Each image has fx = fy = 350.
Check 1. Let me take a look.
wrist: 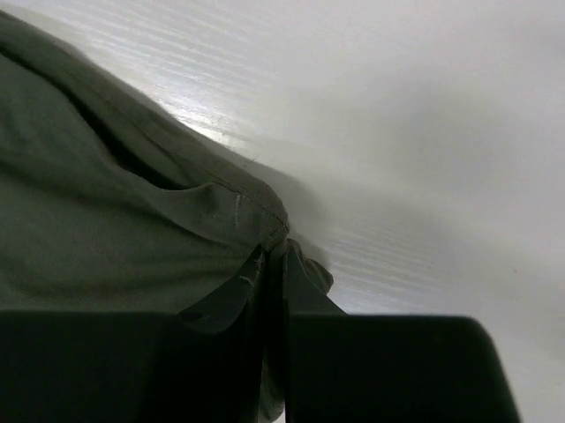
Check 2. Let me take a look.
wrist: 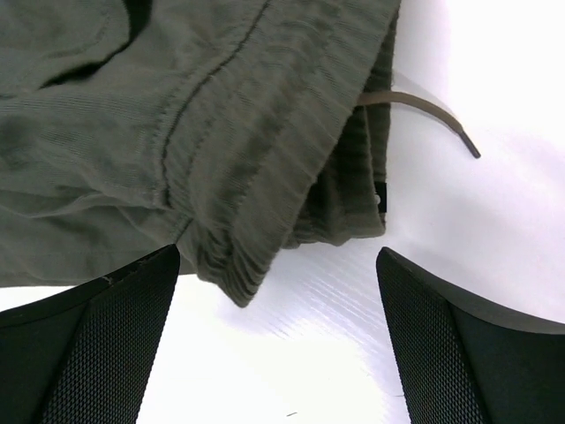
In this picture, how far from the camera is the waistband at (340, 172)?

The depth is 16.8 centimetres.

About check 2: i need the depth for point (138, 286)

I'd estimate 11.1 centimetres.

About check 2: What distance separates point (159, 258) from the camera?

12.8 centimetres, roughly.

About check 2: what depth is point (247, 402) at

Its depth is about 22.7 centimetres.

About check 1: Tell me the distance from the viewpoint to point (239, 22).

Point (239, 22) sits about 14.7 centimetres away.

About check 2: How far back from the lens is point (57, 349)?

About 7.3 centimetres from the camera.

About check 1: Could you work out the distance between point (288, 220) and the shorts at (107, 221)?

I'd say 8.2 centimetres.

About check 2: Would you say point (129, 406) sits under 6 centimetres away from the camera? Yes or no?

No.

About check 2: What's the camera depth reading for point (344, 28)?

Looks like 12.8 centimetres.

